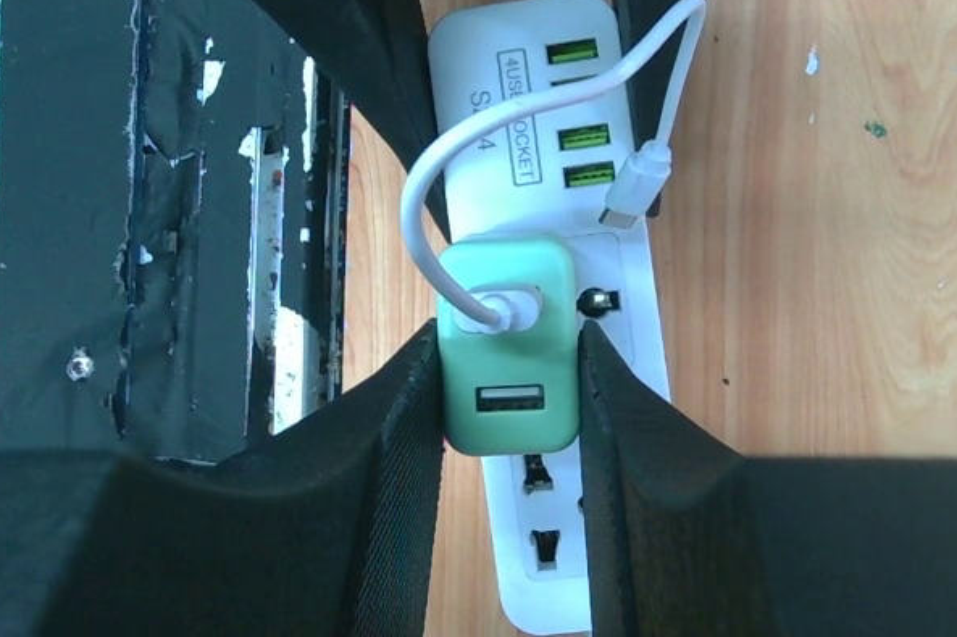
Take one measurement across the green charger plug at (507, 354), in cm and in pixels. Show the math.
Actual size ≈ 4.0 cm
Endpoints: (504, 237), (511, 454)
Size in the image = √((511 - 504)² + (454 - 237)²) = 217 px
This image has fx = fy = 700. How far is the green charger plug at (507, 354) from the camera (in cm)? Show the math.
Depth = focal length × actual size / size in the image = 700 × 4.0 / 217 = 12.9 cm
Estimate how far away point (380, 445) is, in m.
0.08
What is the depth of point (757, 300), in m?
0.20
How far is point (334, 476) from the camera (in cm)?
6.7
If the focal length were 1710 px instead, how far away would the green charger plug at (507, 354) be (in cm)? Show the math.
Depth = focal length × actual size / size in the image = 1710 × 4.0 / 217 = 31.5 cm
